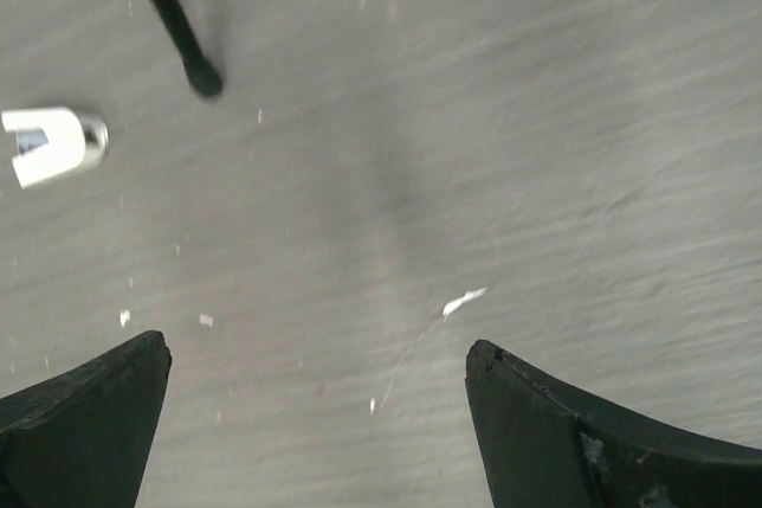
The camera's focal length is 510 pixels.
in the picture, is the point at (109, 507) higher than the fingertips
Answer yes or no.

No.

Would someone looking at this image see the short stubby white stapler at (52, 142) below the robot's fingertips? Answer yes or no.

No.

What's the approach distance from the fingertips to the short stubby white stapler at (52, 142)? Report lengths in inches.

About 7.6 inches, forward only.

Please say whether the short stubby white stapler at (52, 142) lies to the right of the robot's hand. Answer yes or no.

no

